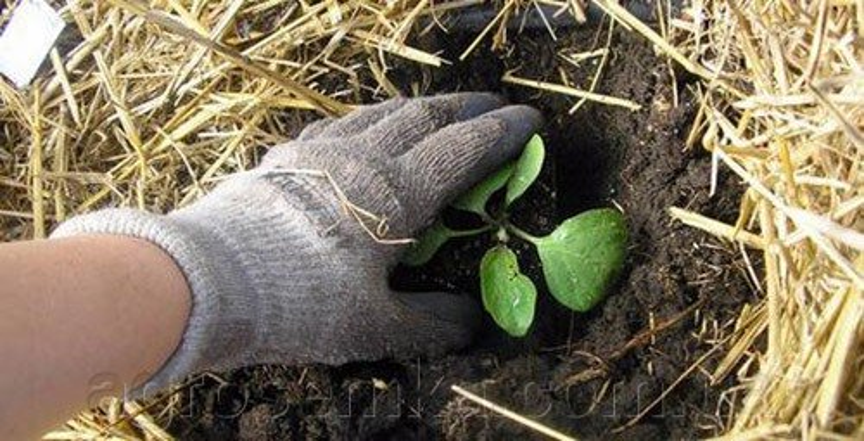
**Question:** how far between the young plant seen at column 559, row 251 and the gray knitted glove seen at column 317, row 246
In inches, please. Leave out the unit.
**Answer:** 4.3

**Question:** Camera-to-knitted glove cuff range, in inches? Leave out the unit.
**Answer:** 29.2

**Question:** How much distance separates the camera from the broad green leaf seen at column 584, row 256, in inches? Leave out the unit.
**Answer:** 31.4

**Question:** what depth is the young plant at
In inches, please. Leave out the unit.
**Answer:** 31.7

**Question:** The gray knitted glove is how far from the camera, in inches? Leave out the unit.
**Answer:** 30.7

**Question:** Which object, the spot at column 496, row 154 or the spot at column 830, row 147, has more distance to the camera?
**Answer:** spot at column 496, row 154

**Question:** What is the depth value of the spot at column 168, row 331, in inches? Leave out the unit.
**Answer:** 28.8

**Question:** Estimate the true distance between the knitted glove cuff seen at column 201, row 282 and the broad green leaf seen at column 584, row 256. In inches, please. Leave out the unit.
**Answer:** 6.7

